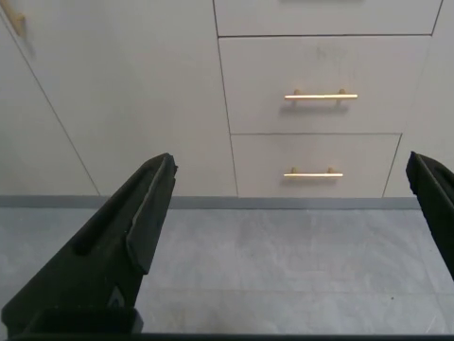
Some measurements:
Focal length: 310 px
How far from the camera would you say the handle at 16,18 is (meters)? 0.548
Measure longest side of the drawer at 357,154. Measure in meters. 0.380
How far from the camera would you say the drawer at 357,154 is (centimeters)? 73.2
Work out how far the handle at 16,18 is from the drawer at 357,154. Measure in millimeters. 729
